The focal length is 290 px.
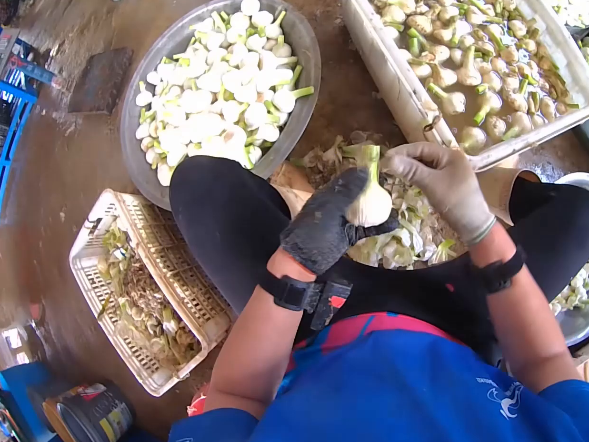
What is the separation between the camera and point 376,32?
0.473 metres

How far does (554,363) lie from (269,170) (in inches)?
26.38

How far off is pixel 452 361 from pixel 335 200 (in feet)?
0.693

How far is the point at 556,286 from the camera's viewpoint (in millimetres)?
335

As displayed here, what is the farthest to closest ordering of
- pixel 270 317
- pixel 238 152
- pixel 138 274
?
pixel 138 274
pixel 238 152
pixel 270 317

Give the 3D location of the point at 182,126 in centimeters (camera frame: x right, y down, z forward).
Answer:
(-32.6, -25.1, 74.4)

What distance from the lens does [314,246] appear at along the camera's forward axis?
0.310 m

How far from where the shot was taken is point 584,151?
655 millimetres

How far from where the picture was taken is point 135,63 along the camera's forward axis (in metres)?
1.026

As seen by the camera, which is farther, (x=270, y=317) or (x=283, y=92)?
(x=283, y=92)

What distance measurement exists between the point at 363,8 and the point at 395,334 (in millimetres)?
591

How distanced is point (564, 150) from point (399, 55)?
78.8cm

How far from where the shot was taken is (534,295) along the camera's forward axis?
0.792ft

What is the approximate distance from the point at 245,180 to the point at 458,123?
1.478 feet

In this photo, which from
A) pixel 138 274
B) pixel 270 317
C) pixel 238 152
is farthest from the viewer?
pixel 138 274

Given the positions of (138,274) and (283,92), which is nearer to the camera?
(283,92)

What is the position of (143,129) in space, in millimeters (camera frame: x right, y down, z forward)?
(-497, -273, 808)

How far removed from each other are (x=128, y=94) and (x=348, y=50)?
2.529ft

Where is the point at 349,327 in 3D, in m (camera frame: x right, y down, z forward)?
(0.065, 0.136, 0.349)

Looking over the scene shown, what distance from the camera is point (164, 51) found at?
800 mm

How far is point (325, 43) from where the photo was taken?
2.858 ft

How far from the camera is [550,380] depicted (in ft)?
0.648
